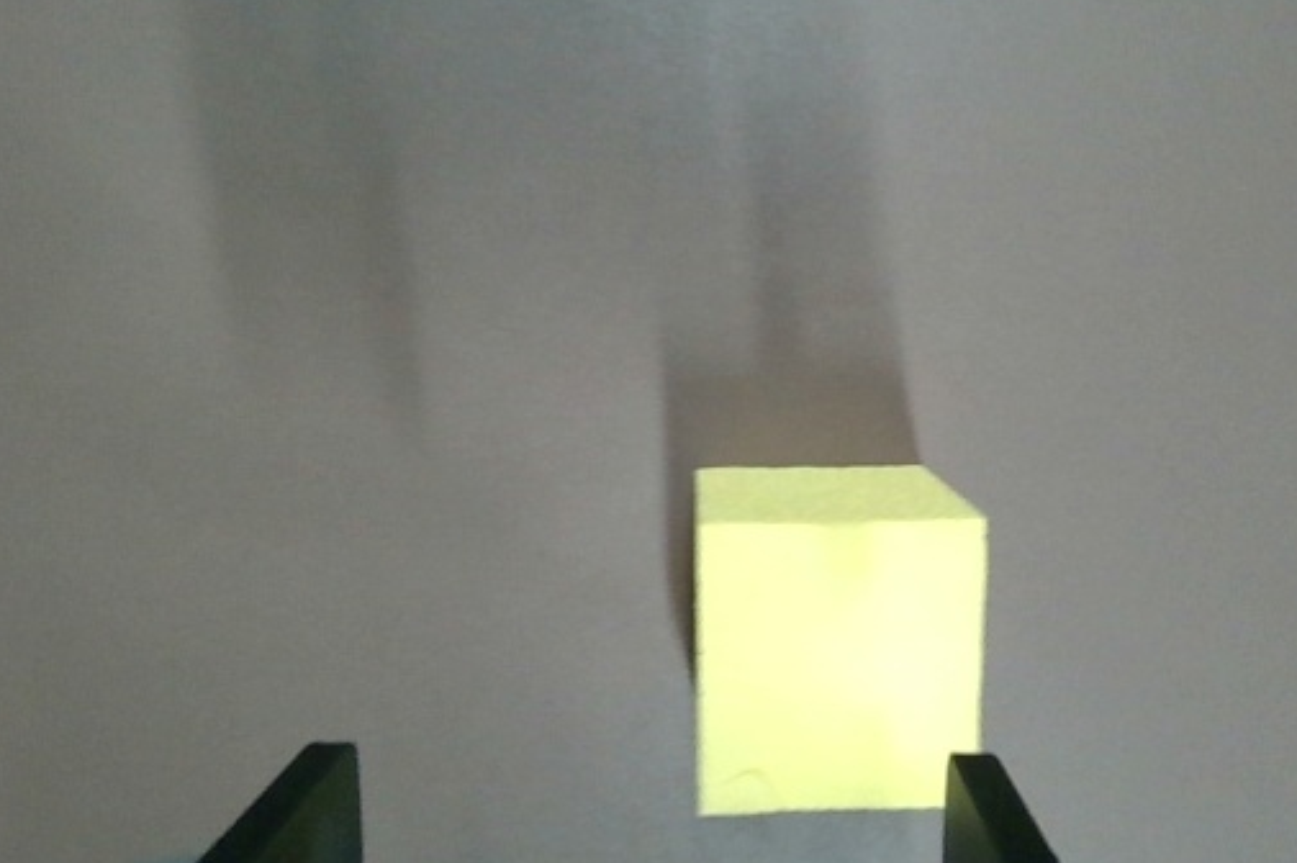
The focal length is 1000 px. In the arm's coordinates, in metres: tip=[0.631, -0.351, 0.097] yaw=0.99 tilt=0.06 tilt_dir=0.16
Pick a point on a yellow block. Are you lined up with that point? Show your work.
Yellow block: pixel (843, 576)
Where the gripper would land: (662, 609)
Offset right in the picture ≈ 0.039 m
Offset up in the picture ≈ 0.024 m
Picture right, in the arm's axes = (cos(yaw), sin(yaw)) = (cos(0.99), sin(0.99)) = (0.549, 0.836)
Picture up, in the arm's axes = (-sin(yaw), cos(yaw)) = (-0.836, 0.549)
Move = offset right × picture right + offset up × picture up = 0.039 × (0.549, 0.836) + 0.024 × (-0.836, 0.549) = (0.001, 0.046) m
Goal = tip + move = (0.631, -0.351) + (0.001, 0.046) = (0.632, -0.305) m
Distance to move = √(0.001² + 0.046²) = 0.046 m
Lined up (within 0.02 m)? 0.046 ≥ 0.02, so no
